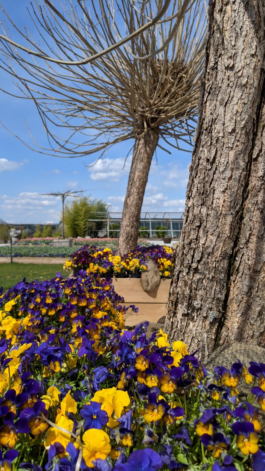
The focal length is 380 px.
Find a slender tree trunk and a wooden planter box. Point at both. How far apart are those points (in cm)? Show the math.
Slender tree trunk: at (136, 190), depth: about 312.3 cm
Wooden planter box: at (142, 299), depth: about 277.0 cm
Offset across the image: about 84.5 cm
Depth offset = 312.3 - 277.0 = 35.3 cm
Straight-line distance = sqrt(offset across the image^2 + depth offset^2) = sqrt(84.5^2 + 35.3^2) = 91.6 cm
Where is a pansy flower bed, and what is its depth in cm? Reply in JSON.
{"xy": [121, 263], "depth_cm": 282.4}
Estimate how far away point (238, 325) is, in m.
1.512
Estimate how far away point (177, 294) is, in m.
1.585
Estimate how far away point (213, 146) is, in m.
1.505
